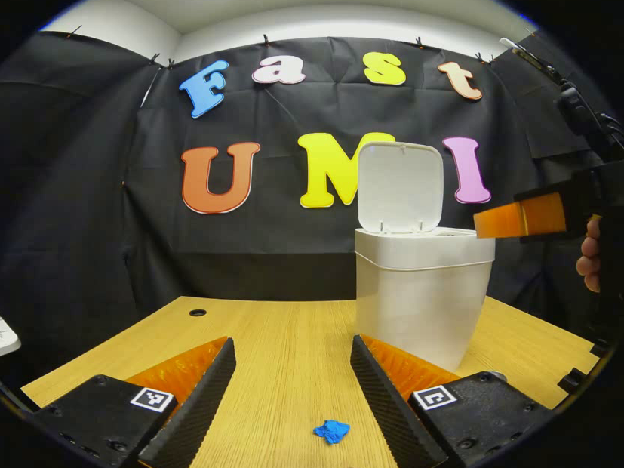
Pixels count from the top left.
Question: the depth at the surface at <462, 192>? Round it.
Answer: Close to 74cm.

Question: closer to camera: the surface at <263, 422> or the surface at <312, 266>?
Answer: The surface at <263, 422> sits closer.

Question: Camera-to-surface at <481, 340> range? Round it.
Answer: 39cm from the camera.

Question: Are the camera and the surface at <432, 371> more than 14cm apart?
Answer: no

